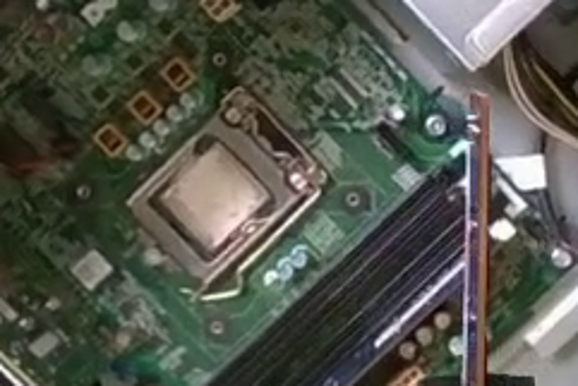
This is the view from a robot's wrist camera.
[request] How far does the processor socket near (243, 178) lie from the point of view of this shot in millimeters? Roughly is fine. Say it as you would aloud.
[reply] three hundred sixty-seven millimetres
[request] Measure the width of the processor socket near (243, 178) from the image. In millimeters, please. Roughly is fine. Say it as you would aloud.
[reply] sixty-six millimetres
